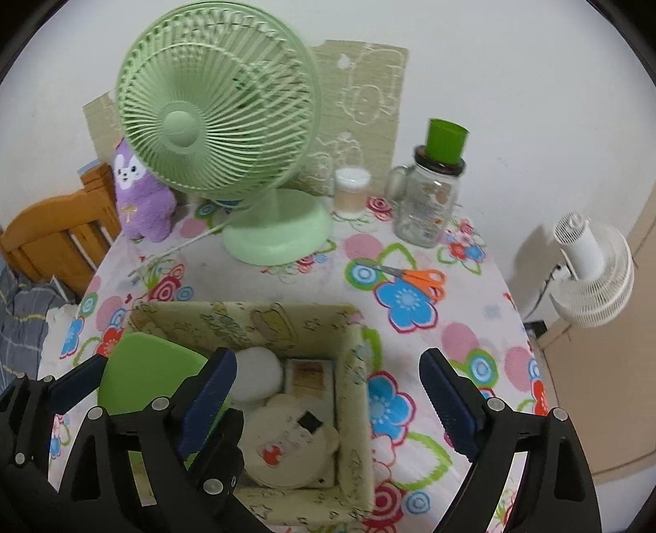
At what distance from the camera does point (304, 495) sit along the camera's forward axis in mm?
124

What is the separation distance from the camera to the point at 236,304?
185 millimetres

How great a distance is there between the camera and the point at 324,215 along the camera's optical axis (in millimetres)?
395

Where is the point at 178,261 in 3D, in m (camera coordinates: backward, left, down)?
(-0.349, 0.231, -0.010)

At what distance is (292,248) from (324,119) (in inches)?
8.56

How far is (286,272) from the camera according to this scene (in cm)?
33.5

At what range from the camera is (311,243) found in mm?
361

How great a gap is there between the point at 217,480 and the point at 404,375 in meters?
0.221

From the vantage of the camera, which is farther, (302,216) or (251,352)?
(302,216)

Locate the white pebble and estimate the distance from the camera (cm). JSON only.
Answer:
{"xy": [259, 373], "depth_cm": 19.0}

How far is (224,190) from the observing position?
0.232 meters

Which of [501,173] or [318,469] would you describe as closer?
[318,469]

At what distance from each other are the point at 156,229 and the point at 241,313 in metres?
0.307

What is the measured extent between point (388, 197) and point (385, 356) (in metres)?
0.314

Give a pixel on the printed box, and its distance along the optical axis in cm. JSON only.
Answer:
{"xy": [350, 371], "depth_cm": 15.9}

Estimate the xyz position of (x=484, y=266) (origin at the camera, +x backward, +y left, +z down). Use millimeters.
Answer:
(-352, -249, -3)

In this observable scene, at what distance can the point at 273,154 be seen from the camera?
19.9cm

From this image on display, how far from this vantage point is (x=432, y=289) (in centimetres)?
32.1

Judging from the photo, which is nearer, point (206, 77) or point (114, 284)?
point (206, 77)
